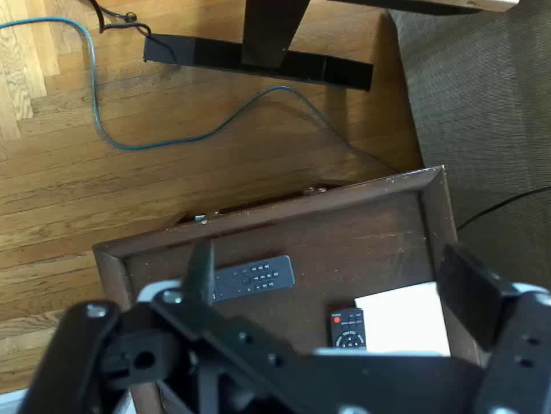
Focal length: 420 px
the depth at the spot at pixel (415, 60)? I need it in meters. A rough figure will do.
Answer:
1.17 m
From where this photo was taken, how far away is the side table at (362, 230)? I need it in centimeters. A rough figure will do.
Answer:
63 cm
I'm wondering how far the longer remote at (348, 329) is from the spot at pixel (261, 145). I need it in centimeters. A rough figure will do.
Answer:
75 cm
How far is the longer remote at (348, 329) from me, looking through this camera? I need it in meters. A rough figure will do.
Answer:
0.62 m
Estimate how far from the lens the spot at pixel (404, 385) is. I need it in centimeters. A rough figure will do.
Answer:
9 cm
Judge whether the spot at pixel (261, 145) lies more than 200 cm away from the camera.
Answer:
no
